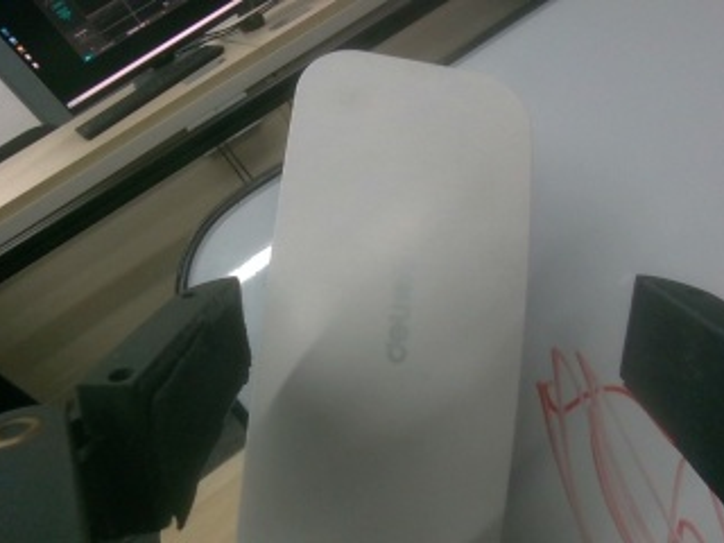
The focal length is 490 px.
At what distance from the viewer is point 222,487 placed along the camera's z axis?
0.41 metres

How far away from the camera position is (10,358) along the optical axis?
131.2cm

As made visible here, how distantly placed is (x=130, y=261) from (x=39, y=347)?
329 mm

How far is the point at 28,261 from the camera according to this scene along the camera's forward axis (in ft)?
2.87

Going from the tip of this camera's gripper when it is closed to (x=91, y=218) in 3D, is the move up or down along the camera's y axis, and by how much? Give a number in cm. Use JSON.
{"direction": "up", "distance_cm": 10.2}

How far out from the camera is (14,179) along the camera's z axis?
132.9cm

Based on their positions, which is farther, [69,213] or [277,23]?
[277,23]

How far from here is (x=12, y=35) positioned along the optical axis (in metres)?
1.34

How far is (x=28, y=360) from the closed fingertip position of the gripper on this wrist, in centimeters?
153.4

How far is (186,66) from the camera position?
4.610 feet

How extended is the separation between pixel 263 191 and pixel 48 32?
160.7 centimetres

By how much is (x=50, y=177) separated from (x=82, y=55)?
1.529ft

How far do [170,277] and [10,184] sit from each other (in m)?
0.46

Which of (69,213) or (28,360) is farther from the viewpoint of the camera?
(28,360)

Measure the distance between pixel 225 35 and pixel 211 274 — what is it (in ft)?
5.43

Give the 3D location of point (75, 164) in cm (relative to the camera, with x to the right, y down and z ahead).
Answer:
(-68.4, -25.8, 120.8)

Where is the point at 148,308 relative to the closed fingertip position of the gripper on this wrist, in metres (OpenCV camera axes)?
(-0.611, 0.097, 1.290)

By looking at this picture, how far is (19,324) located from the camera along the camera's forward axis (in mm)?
1286

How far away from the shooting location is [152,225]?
131.9 cm

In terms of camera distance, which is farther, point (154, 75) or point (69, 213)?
point (154, 75)

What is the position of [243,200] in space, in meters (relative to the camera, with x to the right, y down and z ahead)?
(-0.034, -0.020, 0.142)

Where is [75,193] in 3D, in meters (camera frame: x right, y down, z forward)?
(-0.684, -0.187, 1.208)

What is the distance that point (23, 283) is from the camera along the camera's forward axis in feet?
4.10

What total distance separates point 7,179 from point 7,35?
0.38 metres
